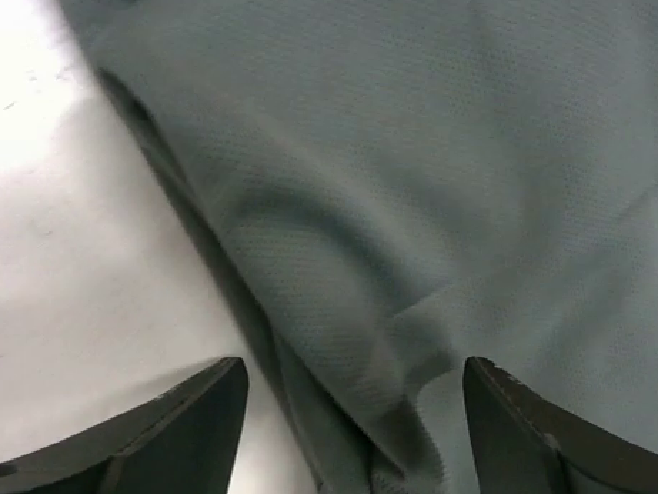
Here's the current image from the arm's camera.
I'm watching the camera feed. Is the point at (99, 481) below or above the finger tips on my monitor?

In the picture, the point at (99, 481) is below the finger tips.

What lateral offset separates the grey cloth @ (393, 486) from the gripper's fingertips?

Should be 0.012 metres to the right.

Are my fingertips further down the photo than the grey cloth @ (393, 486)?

No.

